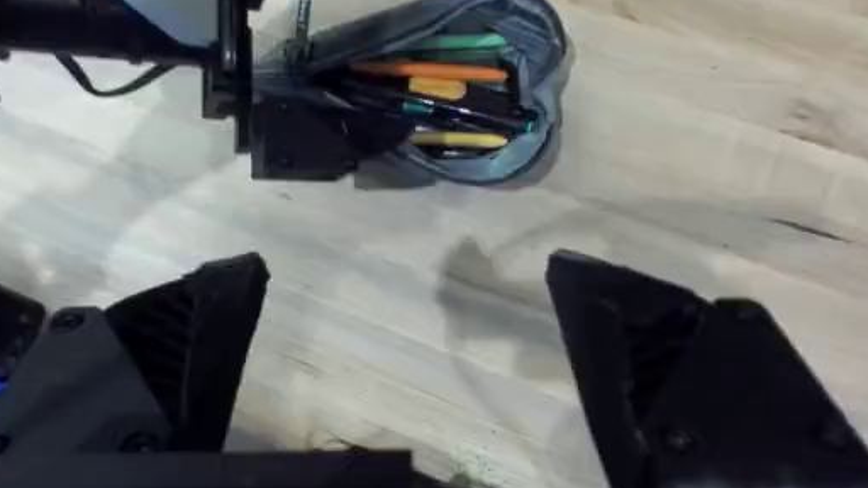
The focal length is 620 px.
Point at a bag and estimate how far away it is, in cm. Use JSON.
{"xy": [502, 7], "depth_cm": 39.7}
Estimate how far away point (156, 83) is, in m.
0.53
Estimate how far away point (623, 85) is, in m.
0.45
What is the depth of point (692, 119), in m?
0.45
